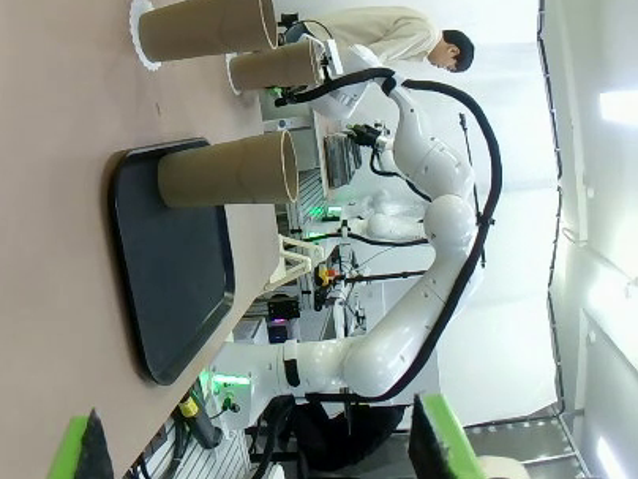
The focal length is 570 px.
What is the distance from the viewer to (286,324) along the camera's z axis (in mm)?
2799

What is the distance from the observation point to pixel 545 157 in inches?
140.15

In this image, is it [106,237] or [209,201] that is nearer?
[106,237]

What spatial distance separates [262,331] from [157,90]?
6.505 feet

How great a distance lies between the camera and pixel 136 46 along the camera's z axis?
2.075ft

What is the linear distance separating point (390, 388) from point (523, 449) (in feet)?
11.515

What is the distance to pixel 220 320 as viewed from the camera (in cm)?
80.9

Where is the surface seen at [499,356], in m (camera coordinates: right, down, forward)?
(1.322, 0.851, 3.995)

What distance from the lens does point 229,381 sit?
1.127 meters

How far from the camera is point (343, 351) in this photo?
115.2 centimetres

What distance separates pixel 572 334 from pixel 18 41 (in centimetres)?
449.0

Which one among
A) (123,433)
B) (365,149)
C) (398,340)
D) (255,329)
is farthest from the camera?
(365,149)

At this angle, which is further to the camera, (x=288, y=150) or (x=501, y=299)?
(x=501, y=299)

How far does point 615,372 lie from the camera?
11.329ft

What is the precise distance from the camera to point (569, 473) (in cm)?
371.6

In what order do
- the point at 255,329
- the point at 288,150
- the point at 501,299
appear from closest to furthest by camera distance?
the point at 288,150 → the point at 255,329 → the point at 501,299

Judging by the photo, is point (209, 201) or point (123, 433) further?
point (209, 201)

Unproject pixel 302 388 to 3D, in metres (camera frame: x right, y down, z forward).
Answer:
(-0.031, 0.305, 1.153)

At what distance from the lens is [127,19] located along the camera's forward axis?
2.005 feet

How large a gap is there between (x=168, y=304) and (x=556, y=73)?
12.866ft

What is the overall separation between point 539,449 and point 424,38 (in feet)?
10.226

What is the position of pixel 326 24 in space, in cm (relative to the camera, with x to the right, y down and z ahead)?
(4.7, -105.1, 268.8)

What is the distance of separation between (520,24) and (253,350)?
111.11 inches
